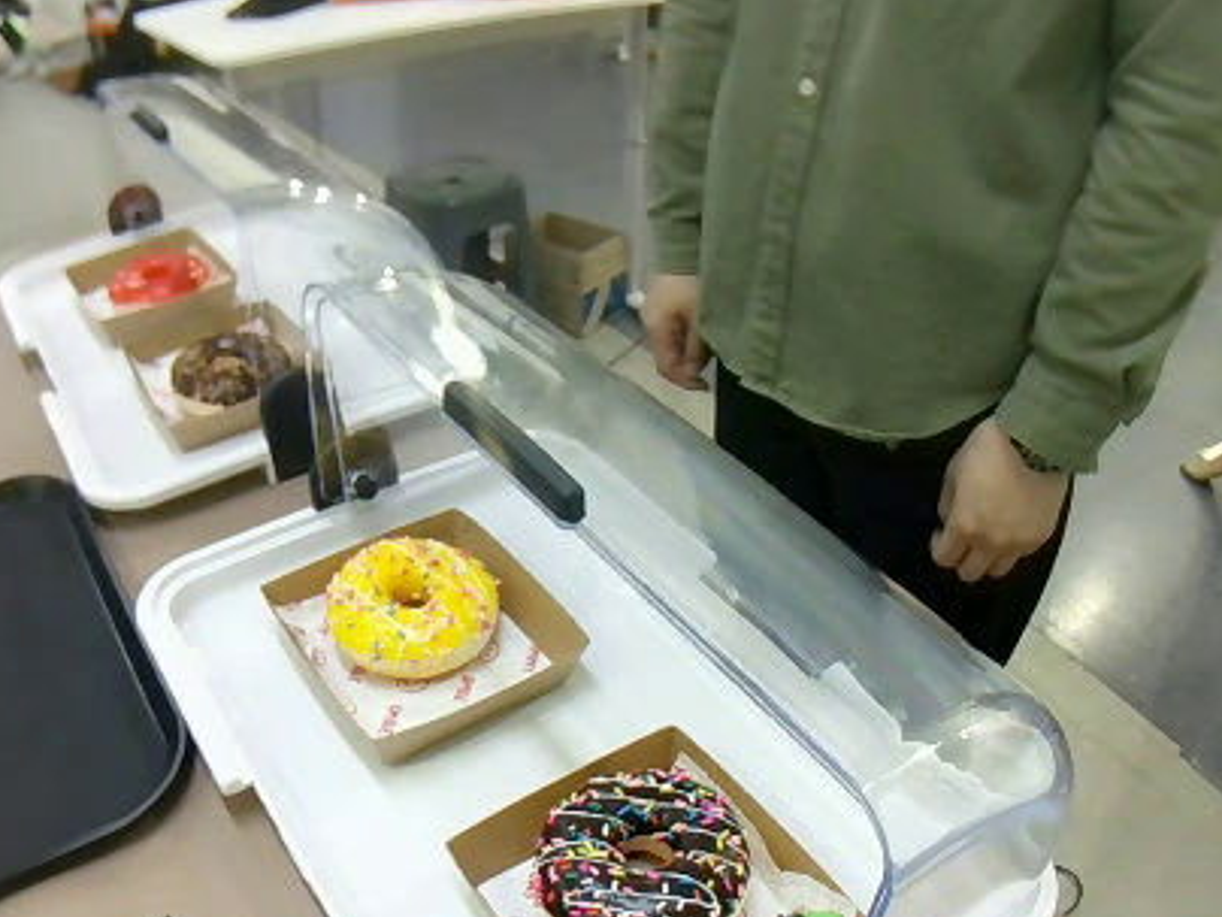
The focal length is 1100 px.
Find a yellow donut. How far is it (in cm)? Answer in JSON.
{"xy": [412, 603], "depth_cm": 59.5}
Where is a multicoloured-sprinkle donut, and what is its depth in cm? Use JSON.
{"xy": [642, 876], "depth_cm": 44.9}
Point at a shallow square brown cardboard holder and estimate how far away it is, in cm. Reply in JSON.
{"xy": [533, 606], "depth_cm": 59.5}
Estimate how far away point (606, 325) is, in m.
2.516
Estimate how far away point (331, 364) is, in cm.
63.2
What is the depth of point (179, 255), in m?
0.909
